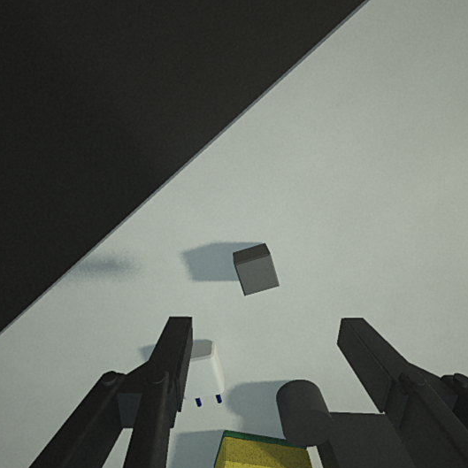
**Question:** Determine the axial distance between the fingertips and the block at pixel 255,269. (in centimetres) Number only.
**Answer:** 5.9

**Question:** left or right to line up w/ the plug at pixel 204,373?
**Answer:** left

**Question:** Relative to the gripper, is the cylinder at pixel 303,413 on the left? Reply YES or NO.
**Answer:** NO

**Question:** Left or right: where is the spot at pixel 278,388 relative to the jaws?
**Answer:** right

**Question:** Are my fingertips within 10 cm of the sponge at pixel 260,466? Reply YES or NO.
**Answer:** NO

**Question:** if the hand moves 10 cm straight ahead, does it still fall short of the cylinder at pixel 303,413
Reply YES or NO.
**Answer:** NO

